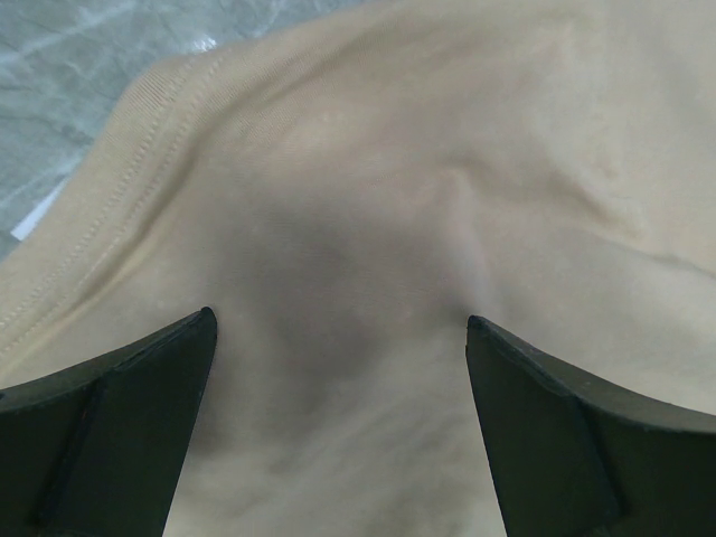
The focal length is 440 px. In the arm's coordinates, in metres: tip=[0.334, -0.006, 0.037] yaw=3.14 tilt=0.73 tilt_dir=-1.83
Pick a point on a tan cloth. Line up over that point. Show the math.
Tan cloth: pixel (351, 181)
Spot straight below the gripper: (328, 306)
Gap right in the image ≈ 0.009 m
Gap up in the image ≈ 0.048 m
Image right, in the arm's axes = (cos(yaw), sin(yaw)) = (cos(3.14), sin(3.14)) = (-1.000, 0.002)
Image up, in the arm's axes = (-sin(yaw), cos(yaw)) = (-0.002, -1.000)
Move = gap right × image right + gap up × image up = 0.009 × (-1.000, 0.002) + 0.048 × (-0.002, -1.000) = (-0.009, -0.048) m
Target = tip + move = (0.334, -0.006) + (-0.009, -0.048) = (0.325, -0.054) m
Distance to move = √((-0.009)² + (-0.048)²) = 0.049 m
Lined up before moving (within 0.02 m)? 0.049 ≥ 0.02, so no
